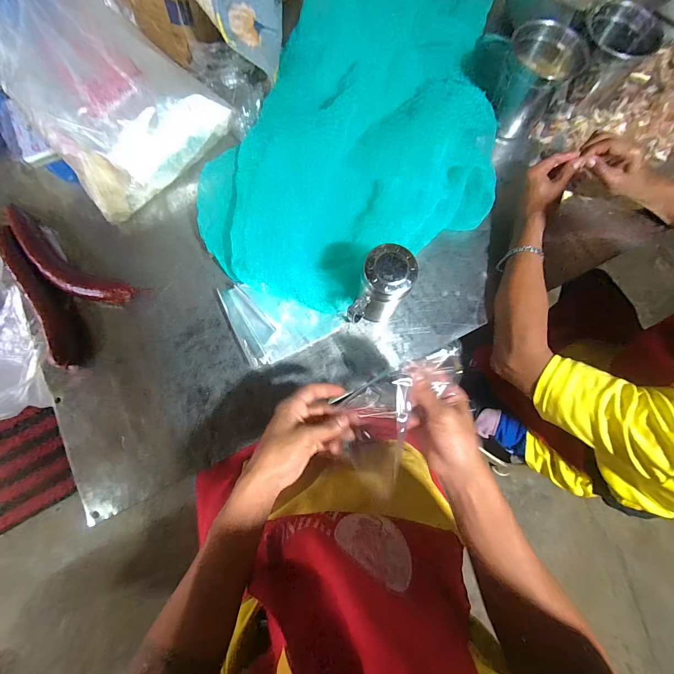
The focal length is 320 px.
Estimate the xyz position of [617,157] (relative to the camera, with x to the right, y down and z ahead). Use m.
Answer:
(0.450, -0.288, 0.516)

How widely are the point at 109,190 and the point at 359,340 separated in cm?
50.4

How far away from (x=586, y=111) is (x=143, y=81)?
0.83 m

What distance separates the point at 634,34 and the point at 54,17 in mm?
949

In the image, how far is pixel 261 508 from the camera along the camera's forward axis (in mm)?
353

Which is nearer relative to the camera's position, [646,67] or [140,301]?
[140,301]

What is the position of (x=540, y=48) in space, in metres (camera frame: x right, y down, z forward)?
(0.355, -0.503, 0.561)

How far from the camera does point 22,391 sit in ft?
1.78

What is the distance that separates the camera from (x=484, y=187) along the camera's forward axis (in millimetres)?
555

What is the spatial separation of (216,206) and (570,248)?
66.9 centimetres

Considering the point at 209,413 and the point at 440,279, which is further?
the point at 440,279

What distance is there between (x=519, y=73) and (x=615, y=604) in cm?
169.4

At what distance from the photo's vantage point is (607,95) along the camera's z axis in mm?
633

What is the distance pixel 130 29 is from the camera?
0.51 metres

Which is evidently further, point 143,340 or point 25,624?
point 25,624

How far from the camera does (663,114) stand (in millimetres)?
634

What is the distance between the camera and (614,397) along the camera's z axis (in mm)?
448

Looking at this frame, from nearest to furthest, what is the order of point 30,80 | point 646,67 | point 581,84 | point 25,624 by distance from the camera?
point 30,80, point 581,84, point 646,67, point 25,624

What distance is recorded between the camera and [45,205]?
60.7cm

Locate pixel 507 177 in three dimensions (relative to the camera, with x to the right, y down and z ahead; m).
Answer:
(0.344, -0.322, 0.648)

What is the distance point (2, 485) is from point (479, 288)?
1.70 metres

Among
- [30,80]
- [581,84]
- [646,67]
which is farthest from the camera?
[646,67]

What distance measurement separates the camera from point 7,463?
1.18 meters
